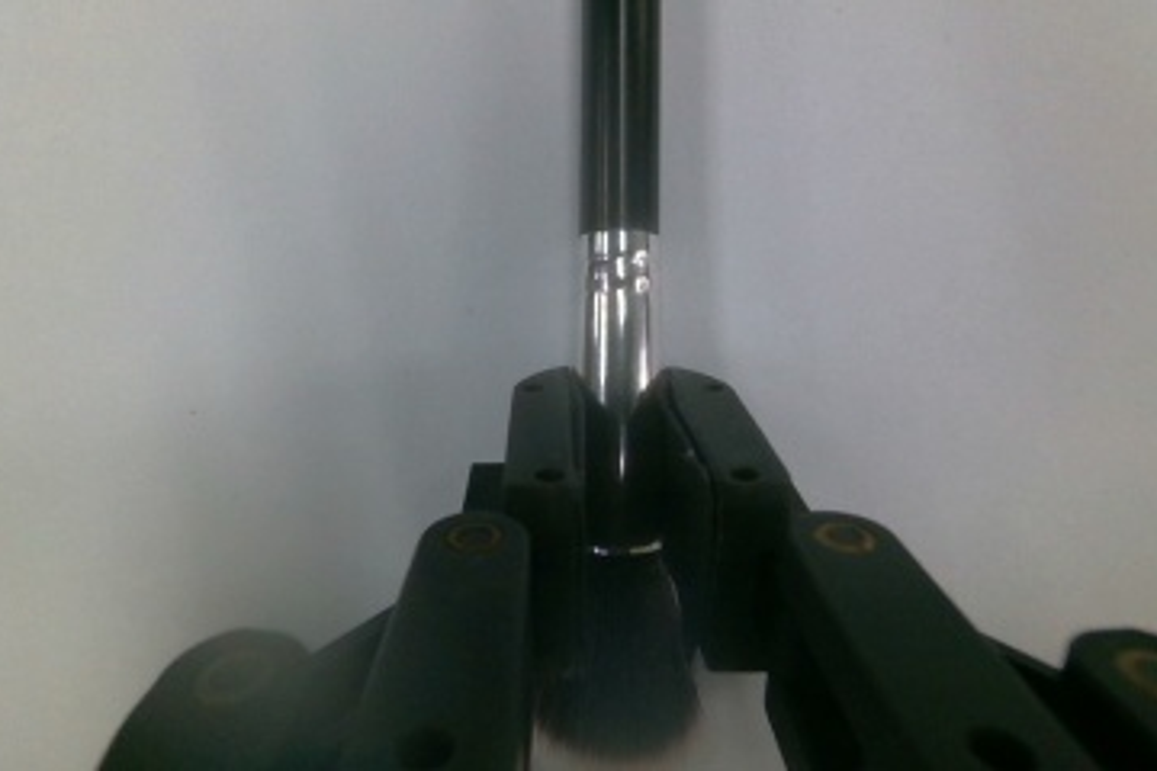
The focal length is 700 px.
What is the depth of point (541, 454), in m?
0.075
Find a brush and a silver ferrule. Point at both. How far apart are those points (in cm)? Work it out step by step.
Brush: pixel (615, 698), depth ≈ 8.5 cm
Silver ferrule: pixel (618, 284), depth ≈ 8.6 cm
Offset across the image ≈ 5.1 cm
Depth offset = 8.6 − 8.5 = 0.1 cm
Straight-line distance = √(offset across the image² + depth offset²) = √(5.1² + 0.1²) = 5.1 cm
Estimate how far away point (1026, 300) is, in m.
0.109
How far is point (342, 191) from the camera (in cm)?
12.1
